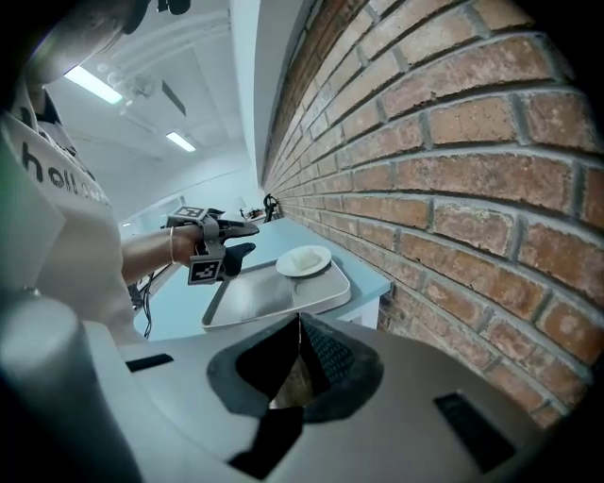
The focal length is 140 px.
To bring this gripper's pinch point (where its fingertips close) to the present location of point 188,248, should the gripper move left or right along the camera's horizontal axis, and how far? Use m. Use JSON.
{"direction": "left", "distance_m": 0.185}

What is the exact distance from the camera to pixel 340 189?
382 millimetres

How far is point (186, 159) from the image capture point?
3295 mm

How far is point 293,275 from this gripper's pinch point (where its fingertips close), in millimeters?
240

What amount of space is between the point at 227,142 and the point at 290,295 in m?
5.029

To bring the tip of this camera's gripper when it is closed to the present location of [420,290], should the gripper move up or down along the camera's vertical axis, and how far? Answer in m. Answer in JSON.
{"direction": "down", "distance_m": 0.032}

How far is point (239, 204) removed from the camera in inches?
78.40

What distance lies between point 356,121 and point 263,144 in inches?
43.46

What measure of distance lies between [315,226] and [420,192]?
524mm

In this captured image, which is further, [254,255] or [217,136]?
[217,136]

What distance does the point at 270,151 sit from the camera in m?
1.214

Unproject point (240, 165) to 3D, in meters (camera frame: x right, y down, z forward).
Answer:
(-1.871, -2.415, 3.867)

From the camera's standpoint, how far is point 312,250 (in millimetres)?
451

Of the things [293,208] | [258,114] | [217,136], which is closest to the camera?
[258,114]

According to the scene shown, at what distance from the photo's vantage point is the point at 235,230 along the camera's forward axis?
303mm

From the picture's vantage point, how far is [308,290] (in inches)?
11.49

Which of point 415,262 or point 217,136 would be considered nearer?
point 415,262

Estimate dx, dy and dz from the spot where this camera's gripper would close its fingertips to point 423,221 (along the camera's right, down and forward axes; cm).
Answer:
(19.7, -8.8, 7.4)

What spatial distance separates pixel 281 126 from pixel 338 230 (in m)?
0.690

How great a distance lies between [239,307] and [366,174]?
0.398m

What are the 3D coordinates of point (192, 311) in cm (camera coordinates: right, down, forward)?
(-30.1, 18.9, 31.9)

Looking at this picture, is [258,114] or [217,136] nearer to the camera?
[258,114]

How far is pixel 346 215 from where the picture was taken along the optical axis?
1.295 ft

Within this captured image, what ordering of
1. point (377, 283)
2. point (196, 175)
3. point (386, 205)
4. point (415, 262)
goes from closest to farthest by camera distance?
point (415, 262)
point (386, 205)
point (377, 283)
point (196, 175)

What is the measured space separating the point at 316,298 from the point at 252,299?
0.486ft

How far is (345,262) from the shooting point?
389 mm

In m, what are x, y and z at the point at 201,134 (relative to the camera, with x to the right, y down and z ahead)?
(-2.560, -2.822, 2.680)
